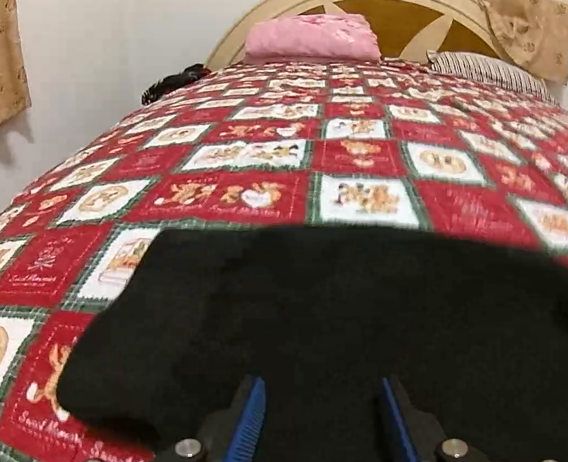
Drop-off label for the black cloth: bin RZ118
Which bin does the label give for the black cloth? Bin RZ118
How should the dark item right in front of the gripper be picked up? Pinch a fold or edge of it gently and lift slowly, so the bedspread underneath isn't caught too.
Any idea how far the red-and-white teddy-bear patchwork bedspread at x=275, y=188 is from the black fleece pants at x=385, y=341? Reply in plain English. Going straight from the red-and-white teddy-bear patchwork bedspread at x=275, y=188 to the black fleece pants at x=385, y=341 covers 18.3 centimetres.
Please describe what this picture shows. A gripper faces a piece of black cloth lying on a bed with a red, white and green patchwork bedspread, with pillows and a curved headboard at the far end.
Where along the depth axis is the black fleece pants at x=385, y=341, counting from the camera? Reply in plain English. The black fleece pants at x=385, y=341 lie at roughly 12.7 centimetres from the camera.
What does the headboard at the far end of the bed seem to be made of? The headboard seems to be made of wood.
If you measured from the camera, how much farther would the red-and-white teddy-bear patchwork bedspread at x=275, y=188 be than the spot at pixel x=382, y=235? Reply in plain English. The distance from the camera to the red-and-white teddy-bear patchwork bedspread at x=275, y=188 exceeds that to the spot at pixel x=382, y=235 by 10.8 centimetres.
What's the range from the camera to the spot at pixel x=164, y=212? Reply in plain English. The z-distance from the camera to the spot at pixel x=164, y=212 is 26.4 centimetres.
